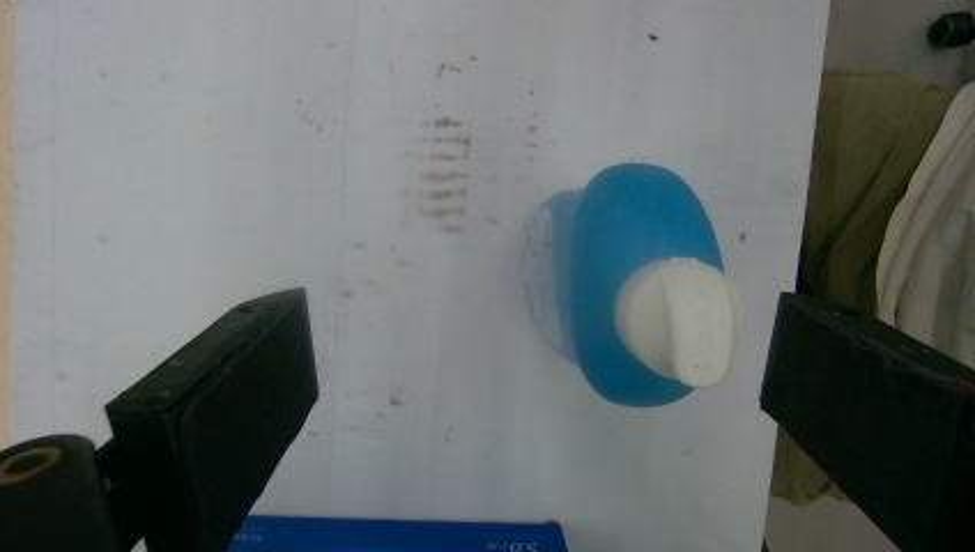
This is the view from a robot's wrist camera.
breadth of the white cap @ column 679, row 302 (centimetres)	3.3
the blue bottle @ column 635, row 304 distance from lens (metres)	0.138
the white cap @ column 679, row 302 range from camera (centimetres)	12.9
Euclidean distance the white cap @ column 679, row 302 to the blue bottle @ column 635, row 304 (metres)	0.013
